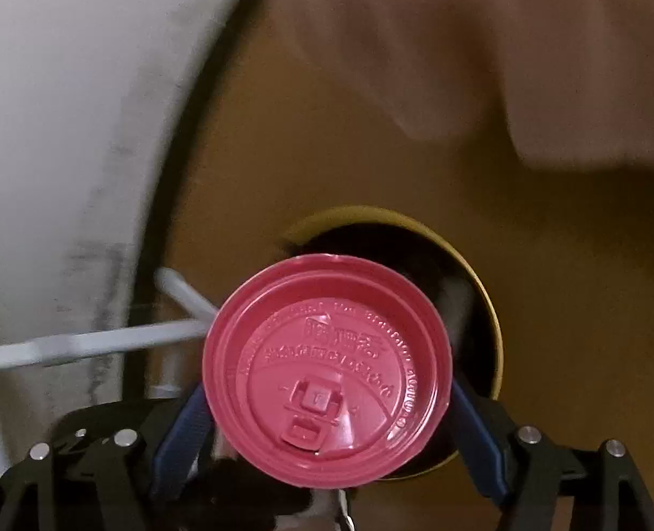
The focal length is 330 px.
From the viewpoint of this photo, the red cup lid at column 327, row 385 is 0.09 metres away.
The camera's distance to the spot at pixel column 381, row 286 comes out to 0.09 metres.
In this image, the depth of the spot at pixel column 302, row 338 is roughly 0.09 metres.
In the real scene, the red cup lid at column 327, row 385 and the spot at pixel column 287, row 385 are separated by 0.01 metres, point to point.
